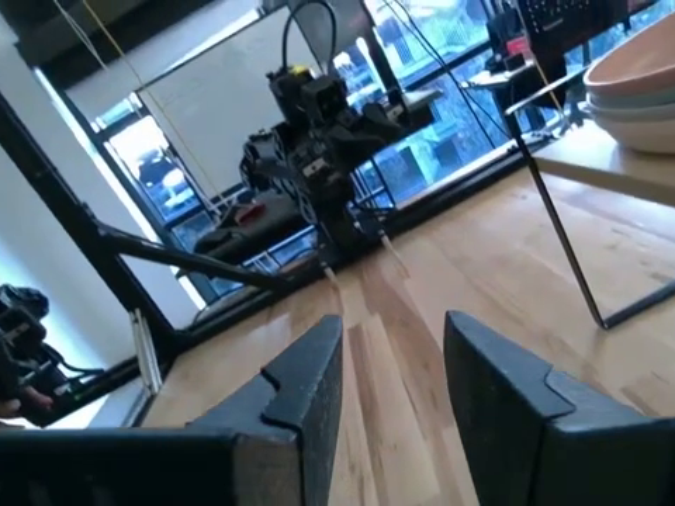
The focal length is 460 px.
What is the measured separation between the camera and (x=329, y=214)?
75.3 centimetres

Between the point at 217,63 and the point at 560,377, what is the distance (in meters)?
3.541

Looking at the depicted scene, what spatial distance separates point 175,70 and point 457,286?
3.326 metres

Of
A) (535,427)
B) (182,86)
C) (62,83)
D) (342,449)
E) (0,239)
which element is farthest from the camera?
(62,83)

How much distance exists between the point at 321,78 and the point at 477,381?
0.564 m

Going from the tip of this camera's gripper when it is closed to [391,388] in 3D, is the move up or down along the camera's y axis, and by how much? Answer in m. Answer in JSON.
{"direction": "down", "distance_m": 0.106}

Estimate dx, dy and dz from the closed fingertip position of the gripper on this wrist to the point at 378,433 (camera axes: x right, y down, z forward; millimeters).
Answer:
(20, 129, 262)

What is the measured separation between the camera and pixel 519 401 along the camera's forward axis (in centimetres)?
6.6

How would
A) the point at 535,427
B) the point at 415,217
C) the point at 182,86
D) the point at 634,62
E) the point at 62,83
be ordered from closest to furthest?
the point at 535,427 → the point at 634,62 → the point at 415,217 → the point at 182,86 → the point at 62,83

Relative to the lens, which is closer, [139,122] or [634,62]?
[634,62]

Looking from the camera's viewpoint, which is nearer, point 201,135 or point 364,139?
point 364,139

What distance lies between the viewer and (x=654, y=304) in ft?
1.107

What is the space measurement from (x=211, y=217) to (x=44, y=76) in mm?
1682

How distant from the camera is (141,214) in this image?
3.734 m

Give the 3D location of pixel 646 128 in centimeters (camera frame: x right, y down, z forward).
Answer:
(13.9, -5.6, 19.9)

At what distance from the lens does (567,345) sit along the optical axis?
0.348 metres

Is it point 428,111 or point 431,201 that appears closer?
point 431,201

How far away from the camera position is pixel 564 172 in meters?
0.272

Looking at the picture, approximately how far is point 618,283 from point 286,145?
1.602ft

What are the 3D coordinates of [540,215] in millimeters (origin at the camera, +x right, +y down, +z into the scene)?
(256, -47, 564)

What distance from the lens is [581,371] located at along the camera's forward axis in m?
0.319

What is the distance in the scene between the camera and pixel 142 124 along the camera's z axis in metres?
3.549

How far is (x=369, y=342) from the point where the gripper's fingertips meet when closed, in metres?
0.409

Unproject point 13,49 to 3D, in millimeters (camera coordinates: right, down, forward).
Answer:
(-2381, -1492, 3389)

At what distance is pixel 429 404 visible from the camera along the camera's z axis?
1.215 ft

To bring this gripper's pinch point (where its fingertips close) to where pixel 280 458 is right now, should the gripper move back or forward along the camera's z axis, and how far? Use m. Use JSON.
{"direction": "back", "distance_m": 0.062}

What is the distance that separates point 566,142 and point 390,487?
26.4cm
